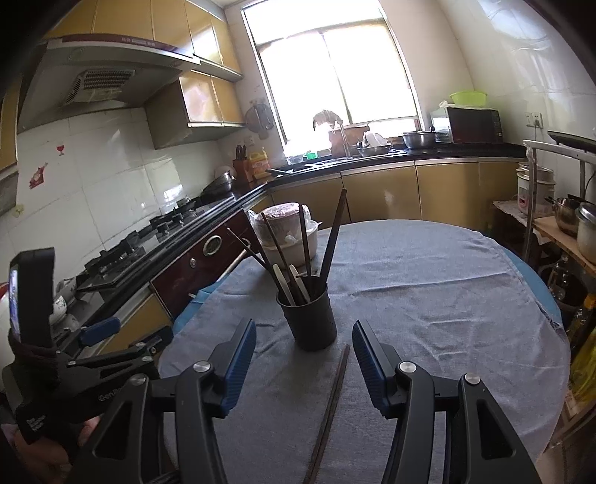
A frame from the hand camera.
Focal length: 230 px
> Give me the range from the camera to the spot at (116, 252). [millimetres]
590 mm, roughly.
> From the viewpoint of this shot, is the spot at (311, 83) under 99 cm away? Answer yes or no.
no
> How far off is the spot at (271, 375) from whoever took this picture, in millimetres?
The depth is 337 mm.
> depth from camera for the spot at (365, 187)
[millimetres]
Estimated at 1188 mm.
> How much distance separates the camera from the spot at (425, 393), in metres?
0.065 m, roughly.
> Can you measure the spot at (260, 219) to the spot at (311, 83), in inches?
Estimated: 62.3 in.
